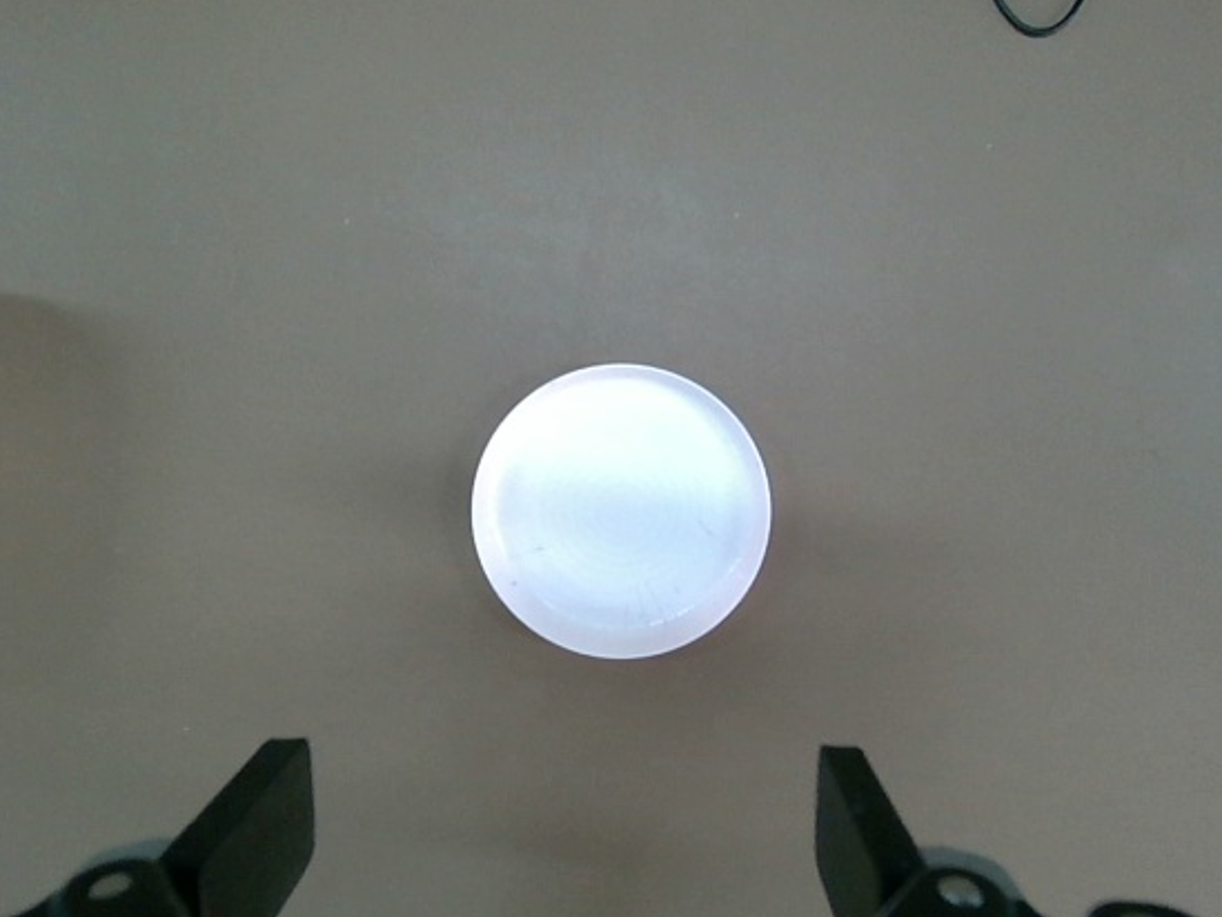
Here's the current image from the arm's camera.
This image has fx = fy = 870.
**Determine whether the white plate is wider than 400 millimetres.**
No.

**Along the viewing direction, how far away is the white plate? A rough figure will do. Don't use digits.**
Five hundred forty-six millimetres.

